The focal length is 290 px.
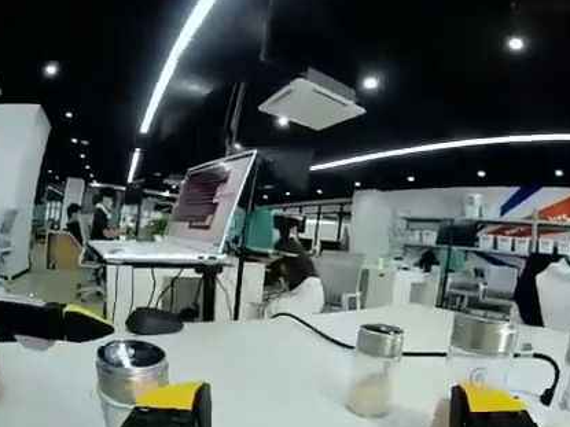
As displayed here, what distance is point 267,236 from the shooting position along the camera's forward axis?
1.758 metres

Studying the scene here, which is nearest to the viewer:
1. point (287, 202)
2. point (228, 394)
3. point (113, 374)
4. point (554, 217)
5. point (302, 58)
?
point (113, 374)

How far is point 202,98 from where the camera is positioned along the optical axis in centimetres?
68.5

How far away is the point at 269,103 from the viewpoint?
10.591 ft

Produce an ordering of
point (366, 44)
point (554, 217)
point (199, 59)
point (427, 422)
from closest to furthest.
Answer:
point (427, 422) → point (199, 59) → point (366, 44) → point (554, 217)

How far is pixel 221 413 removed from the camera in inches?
8.28

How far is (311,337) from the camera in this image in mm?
477

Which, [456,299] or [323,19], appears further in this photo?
[456,299]

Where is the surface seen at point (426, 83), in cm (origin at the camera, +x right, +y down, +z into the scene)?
(153.7, -157.6, 282.2)

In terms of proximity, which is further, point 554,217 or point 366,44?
point 554,217

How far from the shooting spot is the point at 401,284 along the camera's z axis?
317.4 centimetres

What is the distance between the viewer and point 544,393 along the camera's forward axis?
0.614 ft

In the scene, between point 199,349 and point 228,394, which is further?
point 199,349

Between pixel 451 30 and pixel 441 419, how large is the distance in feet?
9.473

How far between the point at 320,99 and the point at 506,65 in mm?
2031

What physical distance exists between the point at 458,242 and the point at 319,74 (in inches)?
102.69

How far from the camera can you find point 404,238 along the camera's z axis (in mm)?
5239

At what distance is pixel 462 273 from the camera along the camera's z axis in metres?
3.998

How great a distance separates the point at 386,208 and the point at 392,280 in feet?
8.726

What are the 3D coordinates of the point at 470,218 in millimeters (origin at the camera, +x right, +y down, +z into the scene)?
(3200, 1, 4320)

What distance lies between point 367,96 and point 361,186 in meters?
2.629

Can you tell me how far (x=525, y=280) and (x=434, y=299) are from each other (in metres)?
3.214

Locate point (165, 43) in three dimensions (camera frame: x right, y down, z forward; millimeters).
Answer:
(-1390, -1931, 2642)
